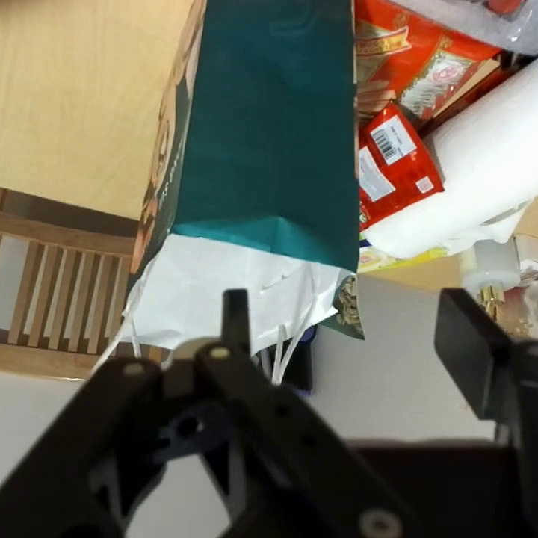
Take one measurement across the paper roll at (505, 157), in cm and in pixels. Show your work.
Real size ≈ 11.2 cm
Endpoints: (476, 101), (527, 200)
Size in pixels = √((527 − 476)² + (200 − 101)²) = 111 px
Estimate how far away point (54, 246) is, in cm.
136.1
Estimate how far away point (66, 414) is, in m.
0.101
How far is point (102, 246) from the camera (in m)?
1.417
